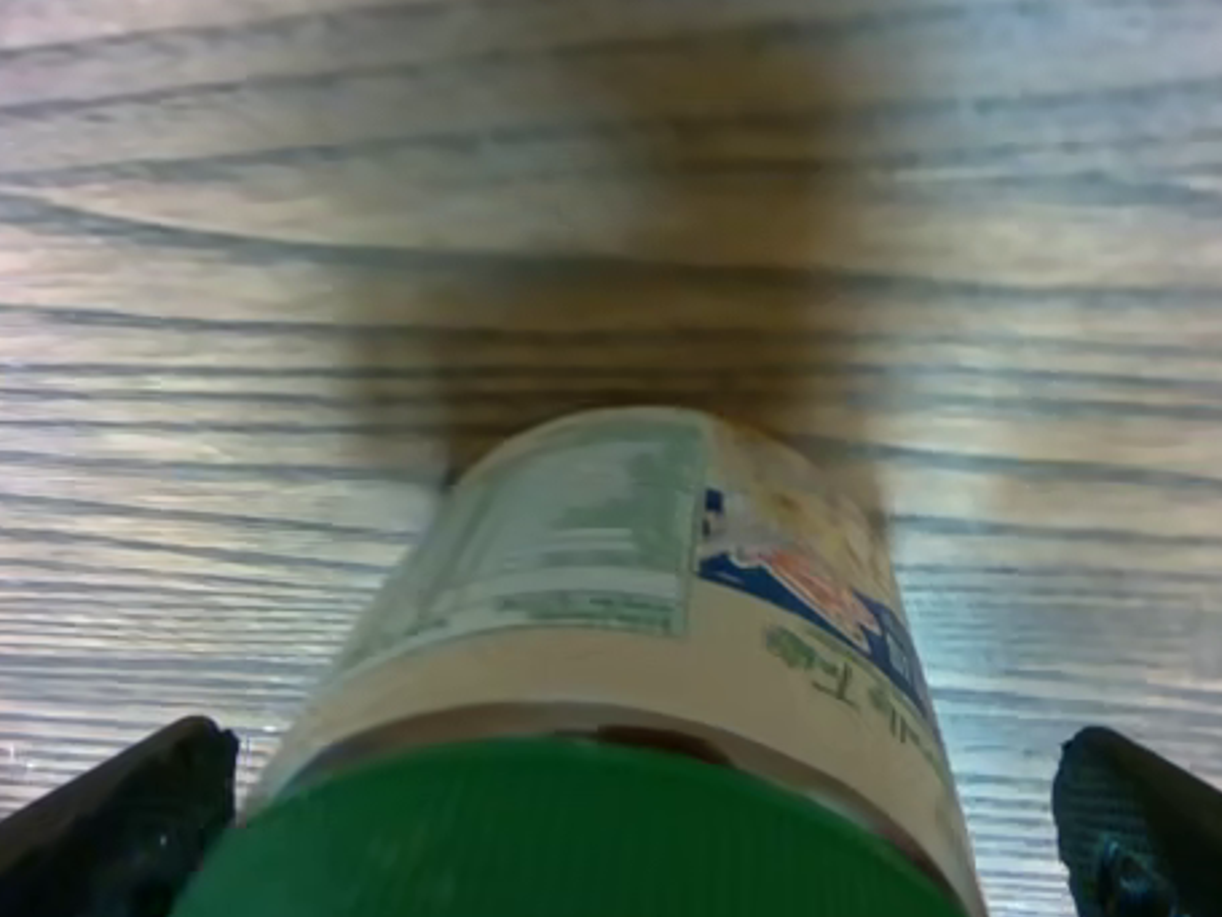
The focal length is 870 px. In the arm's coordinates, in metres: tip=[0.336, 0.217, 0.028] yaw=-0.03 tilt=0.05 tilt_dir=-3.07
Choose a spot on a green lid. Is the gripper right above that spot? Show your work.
Green lid: pixel (569, 848)
Going straight down, the gripper lands at: (679, 593)
Error right in the picture ≈ -0.005 m
Error up in the picture ≈ 0.028 m, after correcting for the viewing angle (in raw pixels, the point is below the landing spot)
Picture right, in the arm's axes = (cos(yaw), sin(yaw)) = (cos(-0.03), sin(-0.03)) = (1.000, -0.030)
Picture up, in the arm's axes = (-sin(yaw), cos(yaw)) = (0.030, 1.000)
Move = error right · picture right + error up · picture up = -0.005 · (1.000, -0.030) + 0.028 · (0.030, 1.000) = (-0.004, 0.028) m
New position = tip + move = (0.336, 0.217) + (-0.004, 0.028) = (0.332, 0.245) m
Distance to move = √((-0.004)² + 0.028²) = 0.028 m
Lined up (within 0.02 m)? 0.028 ≥ 0.02, so no
